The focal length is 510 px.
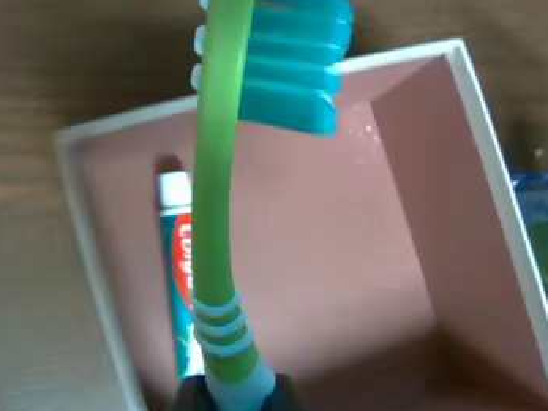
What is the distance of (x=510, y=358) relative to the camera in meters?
0.28

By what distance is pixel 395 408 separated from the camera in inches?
12.54

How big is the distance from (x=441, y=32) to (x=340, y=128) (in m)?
0.10

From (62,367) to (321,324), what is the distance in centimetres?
15.0

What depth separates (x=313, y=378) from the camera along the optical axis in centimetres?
30.5

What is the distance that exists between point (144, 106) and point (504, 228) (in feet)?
0.66

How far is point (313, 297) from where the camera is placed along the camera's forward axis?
311mm

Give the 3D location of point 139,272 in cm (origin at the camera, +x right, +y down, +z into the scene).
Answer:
(-7.6, 3.8, 28.2)

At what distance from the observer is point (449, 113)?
0.26 metres

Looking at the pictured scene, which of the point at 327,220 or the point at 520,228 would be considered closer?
the point at 520,228

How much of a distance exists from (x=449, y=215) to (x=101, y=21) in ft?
0.74

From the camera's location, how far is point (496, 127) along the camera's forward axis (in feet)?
1.20

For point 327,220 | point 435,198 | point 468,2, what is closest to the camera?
point 435,198

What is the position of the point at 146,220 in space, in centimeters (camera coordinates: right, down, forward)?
(-7.3, 0.9, 28.6)

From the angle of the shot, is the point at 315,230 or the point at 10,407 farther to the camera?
the point at 315,230

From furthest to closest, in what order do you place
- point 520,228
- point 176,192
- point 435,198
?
1. point 435,198
2. point 176,192
3. point 520,228

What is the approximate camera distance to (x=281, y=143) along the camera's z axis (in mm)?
316

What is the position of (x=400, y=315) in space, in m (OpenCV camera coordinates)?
(0.078, 0.069, 0.326)

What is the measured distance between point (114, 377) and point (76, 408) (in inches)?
1.01

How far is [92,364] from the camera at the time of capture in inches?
10.64

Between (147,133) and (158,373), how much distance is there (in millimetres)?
135

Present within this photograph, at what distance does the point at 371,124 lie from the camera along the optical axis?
33.5cm

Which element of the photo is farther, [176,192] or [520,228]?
[176,192]
